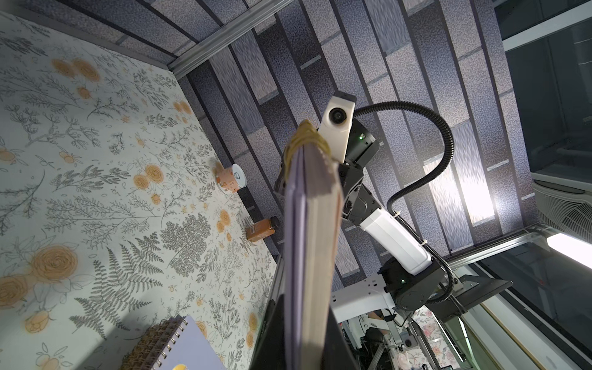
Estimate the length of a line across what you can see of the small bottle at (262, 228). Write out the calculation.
Actual size ~ 11.1 cm
Endpoints: (246, 236), (278, 222)
Apparent size = sqrt((278 - 246)**2 + (236 - 222)**2) = 35 px
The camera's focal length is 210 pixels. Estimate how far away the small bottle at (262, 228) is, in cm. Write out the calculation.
Distance = focal length * actual size / apparent size = 210 * 11.1 / 35 = 66.6 cm
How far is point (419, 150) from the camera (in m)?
0.71
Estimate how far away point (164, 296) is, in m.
0.35
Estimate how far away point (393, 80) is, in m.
0.67
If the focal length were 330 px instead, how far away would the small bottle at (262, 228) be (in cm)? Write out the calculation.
Distance = focal length * actual size / apparent size = 330 * 11.1 / 35 = 104.7 cm
